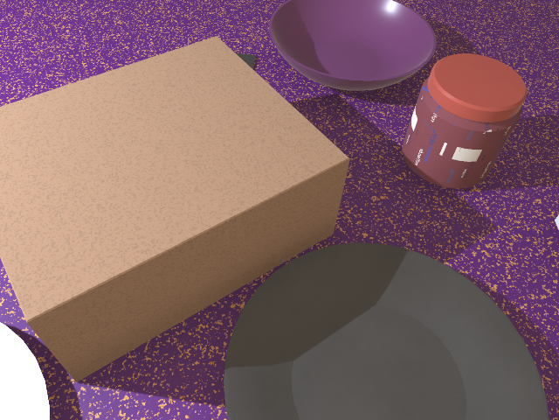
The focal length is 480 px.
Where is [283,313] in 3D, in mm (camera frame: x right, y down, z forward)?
(3, 75, 347)

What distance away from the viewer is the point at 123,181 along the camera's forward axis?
315mm

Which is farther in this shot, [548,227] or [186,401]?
[548,227]

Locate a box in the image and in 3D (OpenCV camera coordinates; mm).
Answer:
[155, 197], at (-80, -8, 307)

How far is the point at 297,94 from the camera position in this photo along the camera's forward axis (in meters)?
0.53

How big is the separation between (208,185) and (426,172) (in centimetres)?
22.2

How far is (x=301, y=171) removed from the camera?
32.8 centimetres

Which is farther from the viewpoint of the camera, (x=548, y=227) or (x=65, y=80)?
(x=65, y=80)

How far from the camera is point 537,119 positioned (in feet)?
1.71

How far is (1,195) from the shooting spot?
0.993 ft

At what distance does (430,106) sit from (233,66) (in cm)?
17.0

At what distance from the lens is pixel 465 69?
407 millimetres

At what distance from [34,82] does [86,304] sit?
35.4cm

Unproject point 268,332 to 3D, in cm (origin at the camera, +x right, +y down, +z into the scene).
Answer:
(-0.8, 8.6, 33.7)

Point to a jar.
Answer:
(463,120)

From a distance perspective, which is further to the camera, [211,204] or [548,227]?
[548,227]

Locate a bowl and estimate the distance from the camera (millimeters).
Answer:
[352, 41], 593 millimeters

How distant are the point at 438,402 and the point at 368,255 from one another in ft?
0.38

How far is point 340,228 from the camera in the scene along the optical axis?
41.4 cm

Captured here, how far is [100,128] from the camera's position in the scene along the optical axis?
1.135 ft
